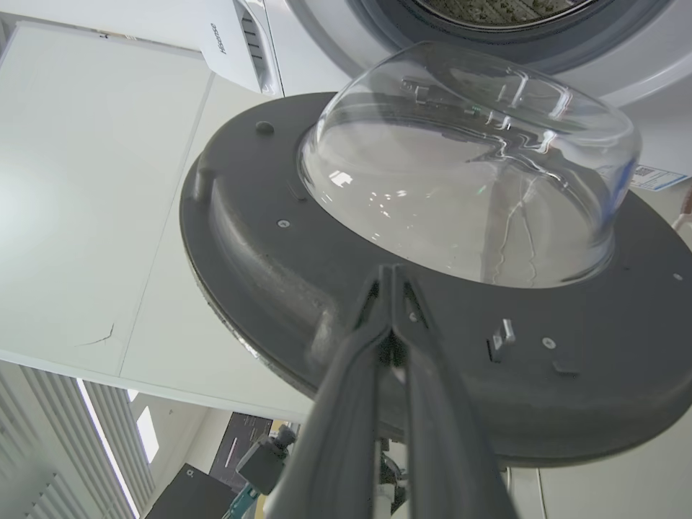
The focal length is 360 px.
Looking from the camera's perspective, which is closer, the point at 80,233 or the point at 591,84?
the point at 591,84

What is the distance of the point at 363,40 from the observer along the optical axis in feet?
1.511

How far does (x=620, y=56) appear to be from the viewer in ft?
1.216

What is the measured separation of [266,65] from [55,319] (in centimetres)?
96.4

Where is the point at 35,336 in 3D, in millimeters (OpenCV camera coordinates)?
(-853, 214, 1051)

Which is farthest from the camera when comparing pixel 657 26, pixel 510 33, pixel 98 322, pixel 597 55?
pixel 98 322

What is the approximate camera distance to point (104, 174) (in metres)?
1.101

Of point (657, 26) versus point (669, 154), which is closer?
point (657, 26)

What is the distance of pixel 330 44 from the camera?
0.473 m

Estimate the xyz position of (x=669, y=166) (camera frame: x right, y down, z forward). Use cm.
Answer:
(53.7, -15.6, 52.1)

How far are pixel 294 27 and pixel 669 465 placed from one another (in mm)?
855

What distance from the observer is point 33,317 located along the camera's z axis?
41.84 inches

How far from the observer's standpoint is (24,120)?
1.137 m

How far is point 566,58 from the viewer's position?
15.67 inches

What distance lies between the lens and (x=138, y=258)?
105.3cm

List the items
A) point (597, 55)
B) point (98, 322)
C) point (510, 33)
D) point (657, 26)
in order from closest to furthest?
1. point (657, 26)
2. point (597, 55)
3. point (510, 33)
4. point (98, 322)

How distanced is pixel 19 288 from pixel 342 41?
1.157 m

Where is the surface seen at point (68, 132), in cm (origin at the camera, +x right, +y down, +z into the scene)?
(-82.5, -37.9, 112.7)

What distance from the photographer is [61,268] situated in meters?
1.068

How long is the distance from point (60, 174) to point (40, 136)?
145 mm

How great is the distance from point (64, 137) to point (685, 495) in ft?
5.472

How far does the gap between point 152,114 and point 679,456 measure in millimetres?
1468

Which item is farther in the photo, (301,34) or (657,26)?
(301,34)
